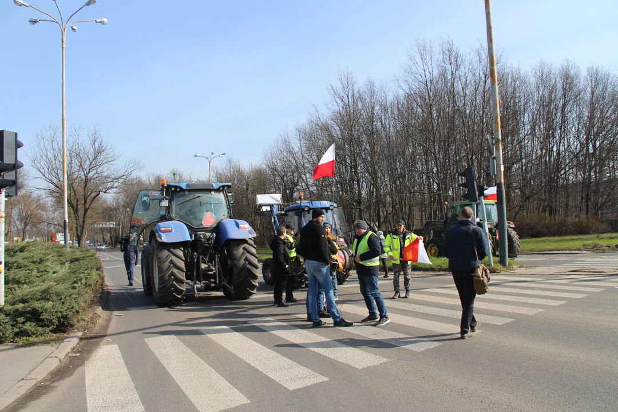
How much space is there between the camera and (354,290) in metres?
11.6

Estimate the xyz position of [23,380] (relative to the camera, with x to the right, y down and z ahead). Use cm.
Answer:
(-324, 198, 501)

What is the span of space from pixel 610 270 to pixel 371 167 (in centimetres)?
2284

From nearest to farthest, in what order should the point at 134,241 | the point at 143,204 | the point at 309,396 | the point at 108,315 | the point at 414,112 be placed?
1. the point at 309,396
2. the point at 108,315
3. the point at 143,204
4. the point at 134,241
5. the point at 414,112

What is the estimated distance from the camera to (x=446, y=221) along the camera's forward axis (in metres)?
20.1

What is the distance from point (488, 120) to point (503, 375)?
101 ft

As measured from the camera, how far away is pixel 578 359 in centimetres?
511

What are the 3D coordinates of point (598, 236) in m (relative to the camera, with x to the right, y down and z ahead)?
(21.15, 2.24, 32.25)

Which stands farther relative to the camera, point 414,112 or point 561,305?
point 414,112

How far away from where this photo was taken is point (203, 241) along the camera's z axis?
33.3 feet

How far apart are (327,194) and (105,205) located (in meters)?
31.0

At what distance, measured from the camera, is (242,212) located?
167 feet

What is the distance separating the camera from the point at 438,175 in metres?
32.6

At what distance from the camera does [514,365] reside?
5.01m

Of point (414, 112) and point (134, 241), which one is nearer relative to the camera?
point (134, 241)

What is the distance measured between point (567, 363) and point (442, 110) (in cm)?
2981

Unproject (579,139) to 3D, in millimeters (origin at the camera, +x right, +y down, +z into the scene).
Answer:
(26344, -6440, 42969)

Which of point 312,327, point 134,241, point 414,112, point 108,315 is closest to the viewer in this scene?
point 312,327

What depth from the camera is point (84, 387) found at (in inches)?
195

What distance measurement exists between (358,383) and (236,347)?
232 centimetres

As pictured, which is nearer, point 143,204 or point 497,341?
point 497,341

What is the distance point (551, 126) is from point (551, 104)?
2148mm

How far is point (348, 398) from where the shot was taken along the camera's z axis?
4.25 metres
